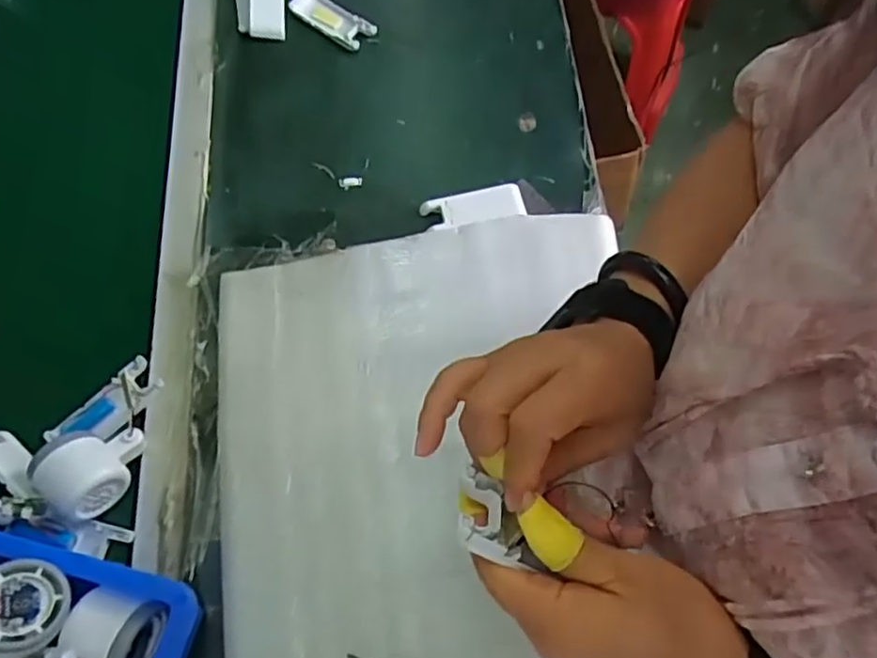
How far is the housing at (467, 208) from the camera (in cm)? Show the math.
Edges: (421, 215), (523, 197)
Actual size ~ 10.4 cm
Size in the image = sqrt((523 - 421)**2 + (215 - 197)**2) = 104 px
Focal length ~ 650 px
Depth = focal length * actual size / size in the image = 650 * 10.4 / 104 = 65.0 cm
